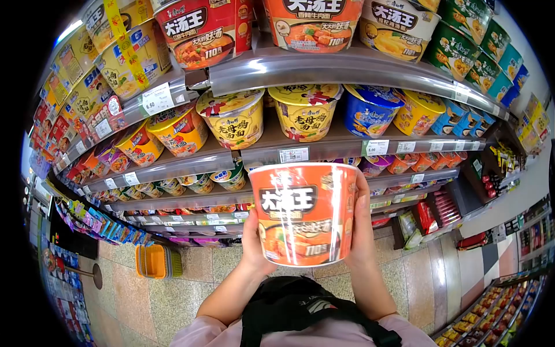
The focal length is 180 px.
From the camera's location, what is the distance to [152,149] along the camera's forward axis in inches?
12.91

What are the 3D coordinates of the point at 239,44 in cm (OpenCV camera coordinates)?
(-7.0, -17.6, 17.6)

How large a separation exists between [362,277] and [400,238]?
4.624ft

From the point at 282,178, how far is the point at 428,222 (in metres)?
1.279

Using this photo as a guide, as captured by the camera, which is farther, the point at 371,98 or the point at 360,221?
the point at 371,98

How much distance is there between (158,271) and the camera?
111.1 cm

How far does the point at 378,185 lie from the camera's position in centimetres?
61.9

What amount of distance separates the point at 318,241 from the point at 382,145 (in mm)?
297

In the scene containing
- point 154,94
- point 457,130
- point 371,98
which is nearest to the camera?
point 154,94

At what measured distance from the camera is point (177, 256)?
121.5 cm

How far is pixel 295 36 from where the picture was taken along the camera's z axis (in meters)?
0.164

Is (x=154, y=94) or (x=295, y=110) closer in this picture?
(x=154, y=94)

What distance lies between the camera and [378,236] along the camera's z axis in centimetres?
143.1

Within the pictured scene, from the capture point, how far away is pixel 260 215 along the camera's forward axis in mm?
203

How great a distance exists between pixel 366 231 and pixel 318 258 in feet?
0.241

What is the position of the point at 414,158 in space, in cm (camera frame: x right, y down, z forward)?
(38.9, -6.6, 47.4)

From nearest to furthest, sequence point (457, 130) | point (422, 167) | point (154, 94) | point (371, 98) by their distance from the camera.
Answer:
point (154, 94) → point (371, 98) → point (457, 130) → point (422, 167)

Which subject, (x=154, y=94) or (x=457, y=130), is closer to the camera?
(x=154, y=94)

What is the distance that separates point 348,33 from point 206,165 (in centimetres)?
46.5

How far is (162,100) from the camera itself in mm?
184

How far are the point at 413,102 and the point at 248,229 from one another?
0.396 metres

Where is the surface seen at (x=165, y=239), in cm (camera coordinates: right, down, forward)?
(-103.0, 48.9, 109.7)

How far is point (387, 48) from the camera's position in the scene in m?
0.191
